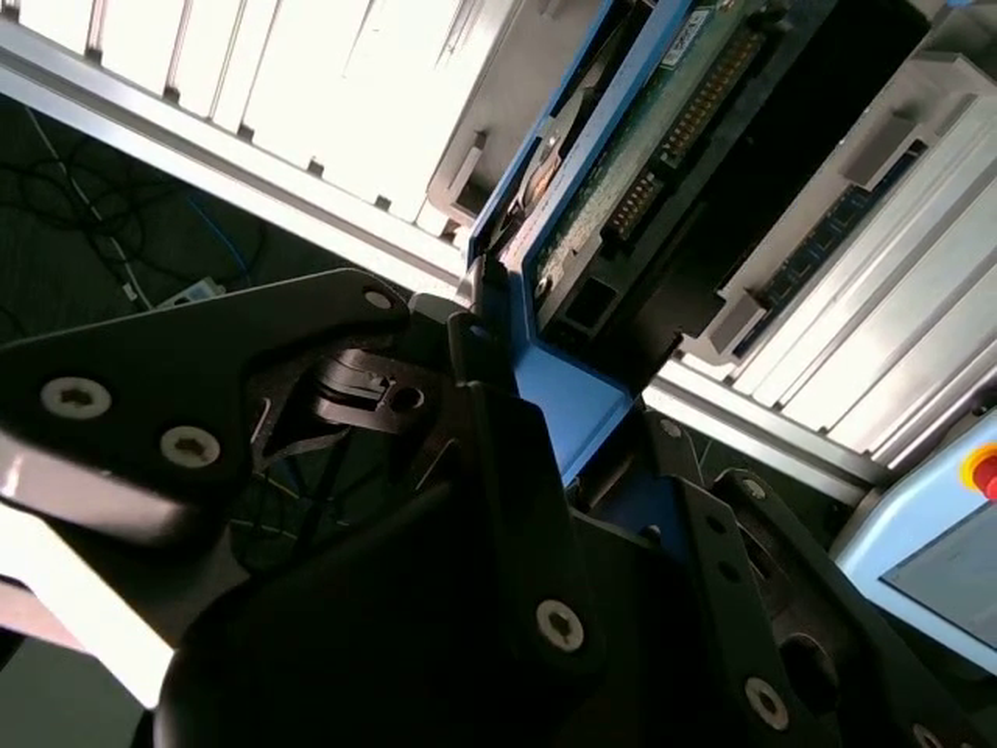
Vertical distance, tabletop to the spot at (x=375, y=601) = 0.298 meters
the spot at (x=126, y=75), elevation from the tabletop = 0.000 meters
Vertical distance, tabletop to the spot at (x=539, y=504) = 0.282 meters
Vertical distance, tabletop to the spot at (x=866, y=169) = 0.024 meters
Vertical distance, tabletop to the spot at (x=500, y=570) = 0.295 meters
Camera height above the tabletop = 0.344 meters
